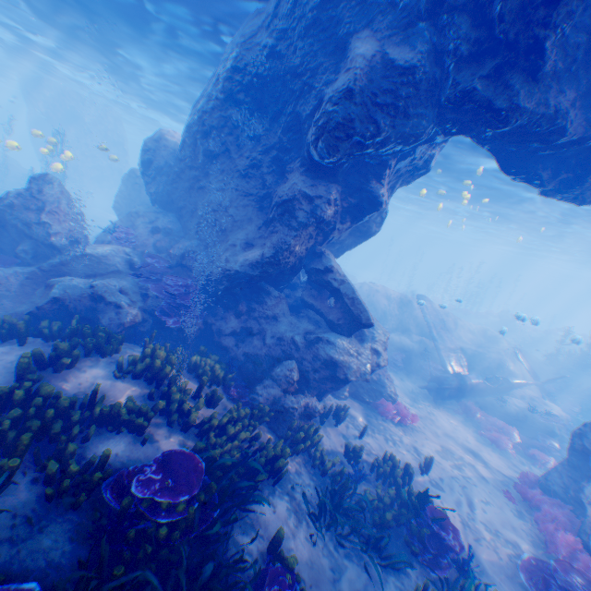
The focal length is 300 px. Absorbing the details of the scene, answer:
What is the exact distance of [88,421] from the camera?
574 cm

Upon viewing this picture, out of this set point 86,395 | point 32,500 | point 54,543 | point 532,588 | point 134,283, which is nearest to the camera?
point 54,543

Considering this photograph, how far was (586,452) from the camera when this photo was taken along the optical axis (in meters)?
9.39

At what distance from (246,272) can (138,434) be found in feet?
18.1

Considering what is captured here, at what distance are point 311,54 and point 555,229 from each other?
3152cm

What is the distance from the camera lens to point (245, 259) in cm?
982

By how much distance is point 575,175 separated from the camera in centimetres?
860

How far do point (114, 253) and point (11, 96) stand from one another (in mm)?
80317

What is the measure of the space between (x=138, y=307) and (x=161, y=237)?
513 centimetres

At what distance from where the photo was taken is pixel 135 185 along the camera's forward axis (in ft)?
62.9

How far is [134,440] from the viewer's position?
5.86m

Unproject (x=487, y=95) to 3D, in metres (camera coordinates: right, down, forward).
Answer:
(4.32, -4.50, 6.66)

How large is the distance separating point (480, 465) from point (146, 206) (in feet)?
60.8

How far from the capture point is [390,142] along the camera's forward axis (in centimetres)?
815

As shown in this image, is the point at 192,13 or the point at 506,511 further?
the point at 192,13

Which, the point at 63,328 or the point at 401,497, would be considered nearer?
the point at 401,497

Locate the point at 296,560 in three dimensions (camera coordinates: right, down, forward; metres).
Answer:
(0.02, 4.57, 5.10)

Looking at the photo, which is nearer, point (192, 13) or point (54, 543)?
point (54, 543)

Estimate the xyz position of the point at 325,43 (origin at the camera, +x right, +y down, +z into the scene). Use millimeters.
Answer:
(850, -7125, 8367)

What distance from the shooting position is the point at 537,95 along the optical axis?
21.5 ft

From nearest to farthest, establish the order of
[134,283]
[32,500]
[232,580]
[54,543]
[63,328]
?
1. [54,543]
2. [32,500]
3. [232,580]
4. [63,328]
5. [134,283]

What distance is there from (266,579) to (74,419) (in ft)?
13.7

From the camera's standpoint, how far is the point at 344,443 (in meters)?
9.20
